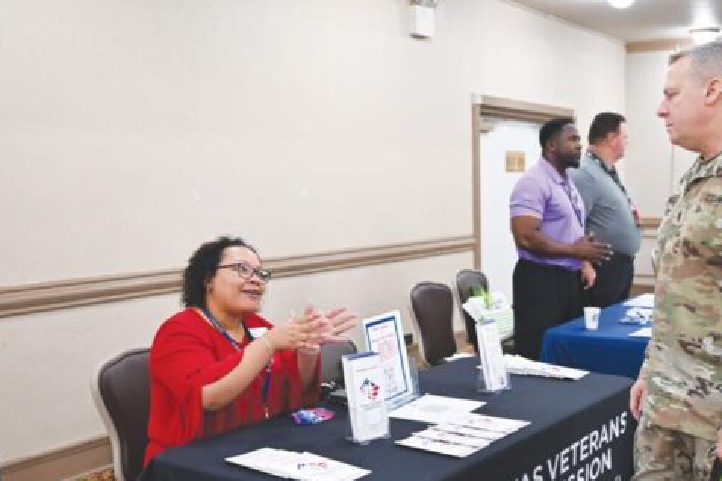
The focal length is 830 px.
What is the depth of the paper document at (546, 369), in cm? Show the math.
Endpoints: (505, 364), (589, 373)
Real size ≈ 27.3 cm
Size in the image = √((589 - 505)² + (373 - 364)²) = 84 px
Depth = focal length × real size / size in the image = 830 × 27.3 / 84 = 269.8 cm
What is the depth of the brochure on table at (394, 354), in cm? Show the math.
Endpoints: (379, 314), (402, 405)
Real size ≈ 25.3 cm
Size in the image = √((402 - 379)² + (405 - 314)²) = 94 px
Depth = focal length × real size / size in the image = 830 × 25.3 / 94 = 223.4 cm
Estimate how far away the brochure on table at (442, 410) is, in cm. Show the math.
Endpoints: (389, 413), (485, 402)
Real size ≈ 26.3 cm
Size in the image = √((485 - 389)² + (413 - 402)²) = 97 px
Depth = focal length × real size / size in the image = 830 × 26.3 / 97 = 225.0 cm
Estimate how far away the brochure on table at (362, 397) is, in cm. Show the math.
Endpoints: (362, 352), (371, 441)
Real size ≈ 21.2 cm
Size in the image = √((371 - 362)² + (441 - 352)²) = 89 px
Depth = focal length × real size / size in the image = 830 × 21.2 / 89 = 197.7 cm
